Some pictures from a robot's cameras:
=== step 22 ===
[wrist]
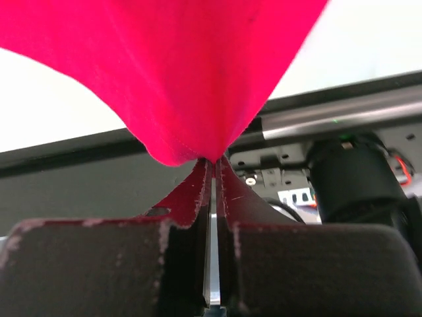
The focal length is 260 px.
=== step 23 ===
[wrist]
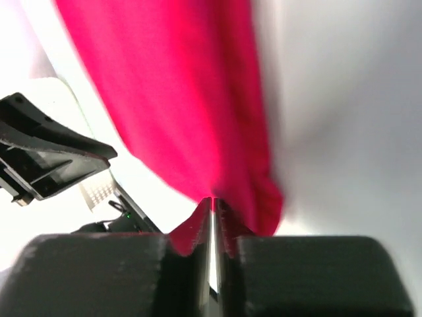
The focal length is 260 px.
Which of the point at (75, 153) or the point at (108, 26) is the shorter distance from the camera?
the point at (108, 26)
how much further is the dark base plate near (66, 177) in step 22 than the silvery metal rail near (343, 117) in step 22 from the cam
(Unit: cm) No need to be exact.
5 cm
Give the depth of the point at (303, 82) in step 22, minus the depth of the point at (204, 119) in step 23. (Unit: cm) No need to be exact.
7 cm
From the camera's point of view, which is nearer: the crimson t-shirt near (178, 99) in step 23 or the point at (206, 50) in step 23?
the point at (206, 50) in step 23
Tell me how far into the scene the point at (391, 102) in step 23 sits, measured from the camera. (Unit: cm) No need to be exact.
8 cm
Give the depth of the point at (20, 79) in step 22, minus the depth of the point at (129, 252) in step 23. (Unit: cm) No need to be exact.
16 cm
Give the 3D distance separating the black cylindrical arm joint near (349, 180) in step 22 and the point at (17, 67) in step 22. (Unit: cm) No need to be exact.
30 cm
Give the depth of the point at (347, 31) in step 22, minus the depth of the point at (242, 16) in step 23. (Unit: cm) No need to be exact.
7 cm
